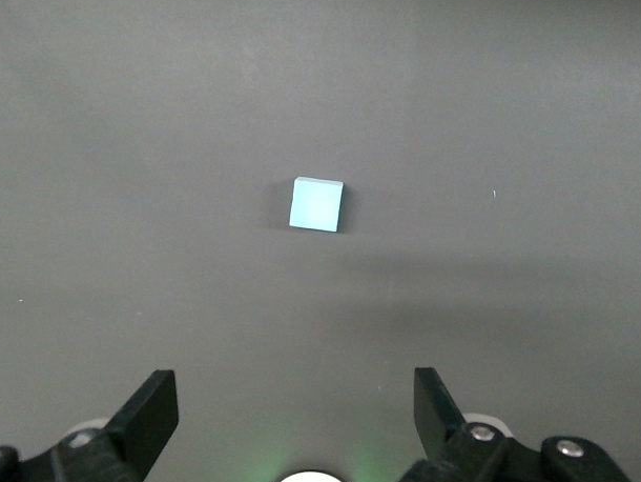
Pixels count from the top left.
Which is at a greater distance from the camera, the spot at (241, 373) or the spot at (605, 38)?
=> The spot at (241, 373).
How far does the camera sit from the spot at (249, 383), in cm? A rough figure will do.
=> Roughly 65 cm.
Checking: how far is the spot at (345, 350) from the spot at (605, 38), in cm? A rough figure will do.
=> Roughly 54 cm.
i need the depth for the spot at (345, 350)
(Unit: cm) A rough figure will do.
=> Roughly 62 cm.
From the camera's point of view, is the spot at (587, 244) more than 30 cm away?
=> Yes.
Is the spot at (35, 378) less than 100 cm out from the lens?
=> Yes.
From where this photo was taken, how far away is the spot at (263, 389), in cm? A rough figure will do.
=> Roughly 65 cm.
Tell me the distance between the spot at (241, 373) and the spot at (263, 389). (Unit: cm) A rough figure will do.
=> Roughly 4 cm.
